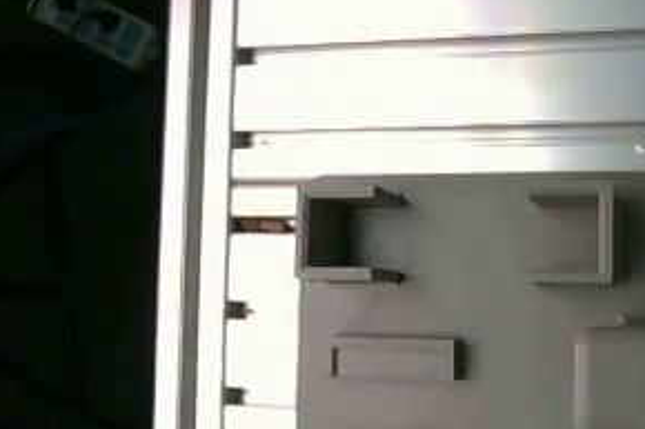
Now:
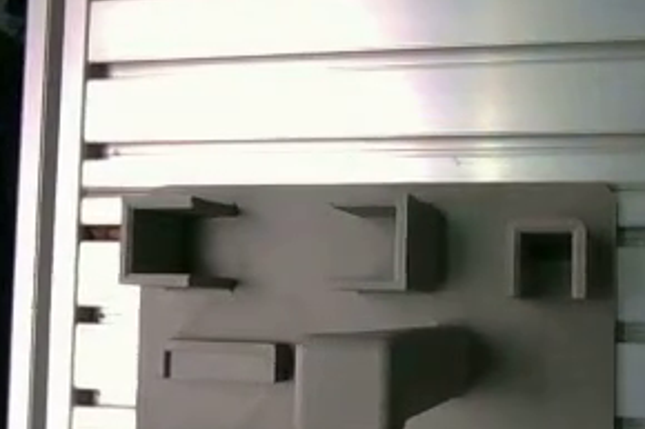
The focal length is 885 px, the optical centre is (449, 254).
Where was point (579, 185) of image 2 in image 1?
out of view
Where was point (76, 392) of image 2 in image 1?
[226, 390]
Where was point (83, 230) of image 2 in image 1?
[233, 221]
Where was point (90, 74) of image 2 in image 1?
[238, 60]
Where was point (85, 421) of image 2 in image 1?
[236, 421]
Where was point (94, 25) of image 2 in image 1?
[242, 9]
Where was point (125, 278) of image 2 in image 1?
[300, 272]
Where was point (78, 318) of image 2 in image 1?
[229, 314]
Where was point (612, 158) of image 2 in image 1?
out of view
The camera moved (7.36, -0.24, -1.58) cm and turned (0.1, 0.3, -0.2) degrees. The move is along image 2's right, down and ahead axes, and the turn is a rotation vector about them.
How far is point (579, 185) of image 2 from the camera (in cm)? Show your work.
In image 1: out of view, so can't triangulate
Depth ≈ 36.4 cm
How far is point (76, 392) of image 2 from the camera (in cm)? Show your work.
In image 1: (226, 390)
Lens distortion: small
With the camera's turn undone = (226, 390) rotated by (-0.1, -0.3, 0.2) degrees = (221, 391)
Disparity in x = 221 − 76 = 145 px
Pixels from centre = 221 − 449 = -228 px
Depth = (focal length × move right − pixels from centre × move ahead) / disparity = (885 × 7.36 − (-228) × (-1.58)) / 145 = (6513.6 − 360.24) / 145 = 6153.36 / 145 = 42.4 cm
